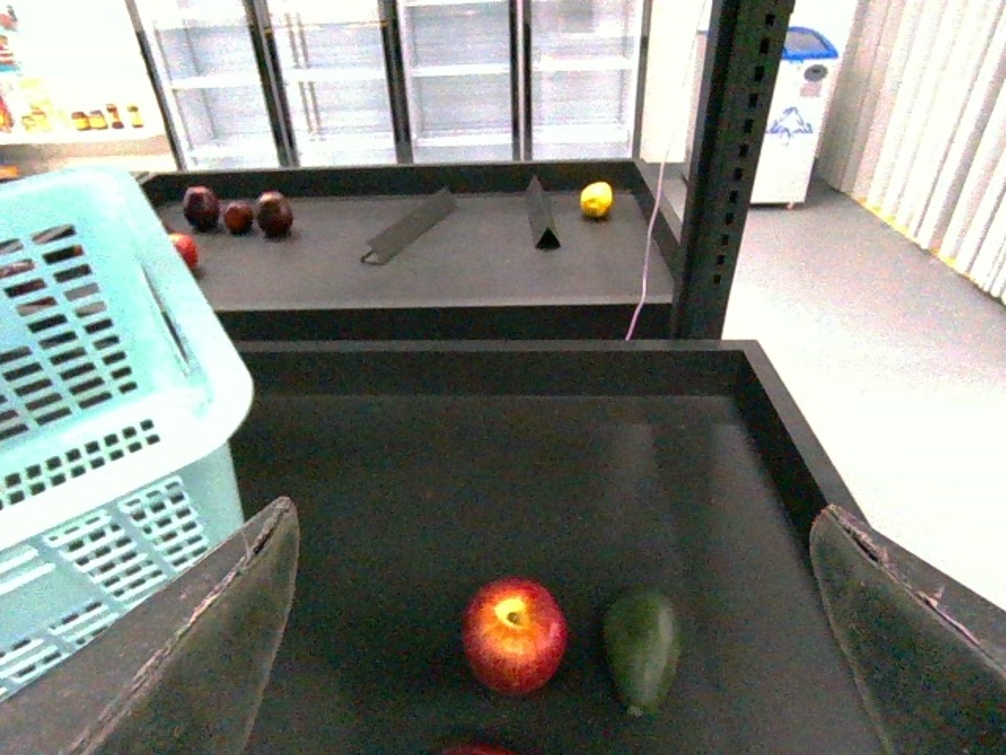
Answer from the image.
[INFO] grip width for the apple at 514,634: 7.8 centimeters
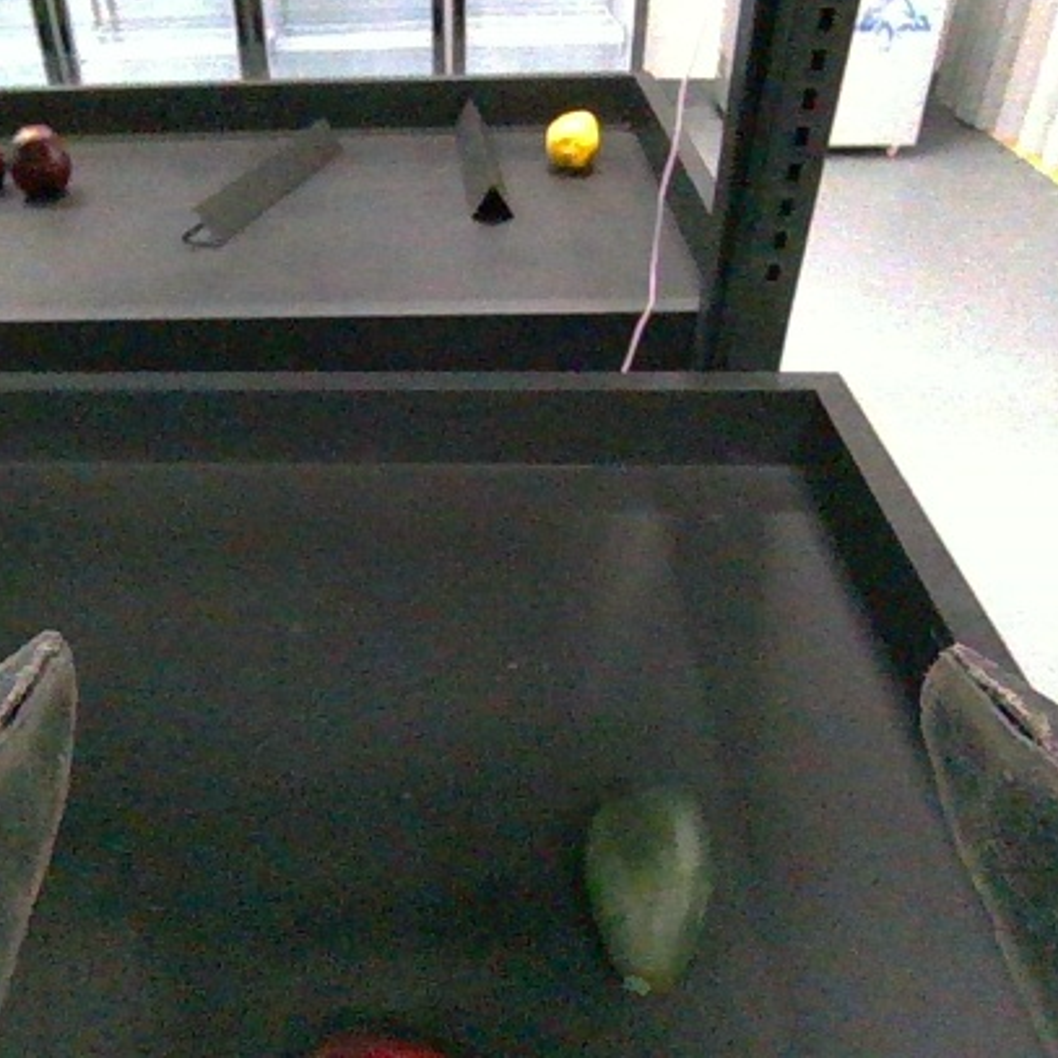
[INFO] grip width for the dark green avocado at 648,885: 5.7 centimeters
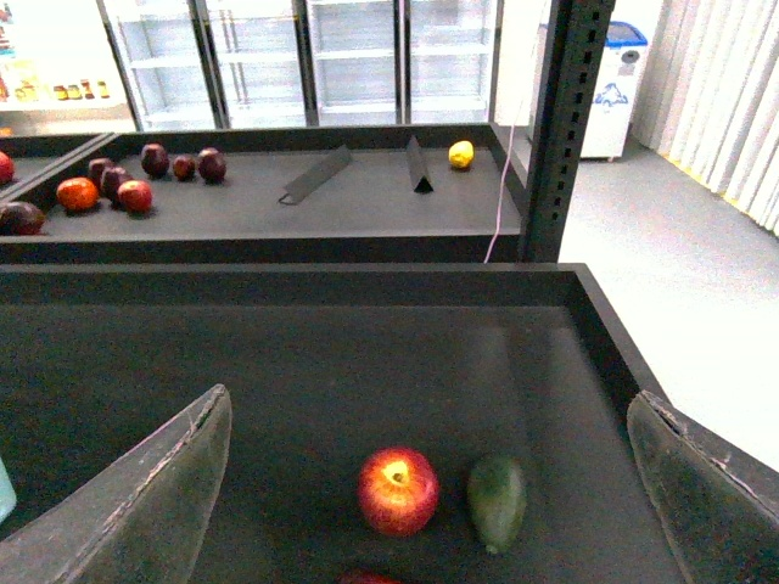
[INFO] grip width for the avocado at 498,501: 5.6 centimeters
